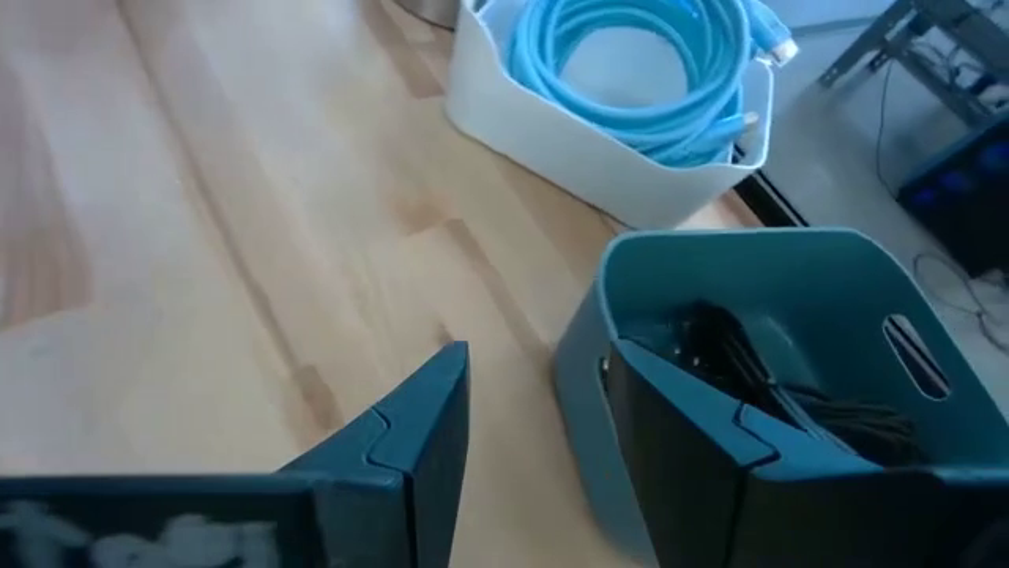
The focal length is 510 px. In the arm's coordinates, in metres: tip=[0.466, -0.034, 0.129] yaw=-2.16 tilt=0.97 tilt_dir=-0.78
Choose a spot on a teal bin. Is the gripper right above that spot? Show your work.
Teal bin: pixel (814, 289)
Where the gripper would land: (442, 497)
Gap right in the image: about 0.215 m
Gap up in the image: about 0.122 m
Image right, in the arm's axes = (cos(yaw), sin(yaw)) = (cos(-2.16), sin(-2.16)) = (-0.556, -0.831)
Image up, in the arm's axes = (-sin(yaw), cos(yaw)) = (0.831, -0.556)
Move = gap right * image right + gap up * image up = 0.215 * (-0.556, -0.831) + 0.122 * (0.831, -0.556) = (-0.018, -0.246) m
Goal = tip + move = (0.466, -0.034) + (-0.018, -0.246) = (0.448, -0.280) m
Length of the move = sqrt((-0.018)^2 + (-0.246)^2) = 0.247 m
Lined up (within 0.02 m)? 0.247 >= 0.02, so no
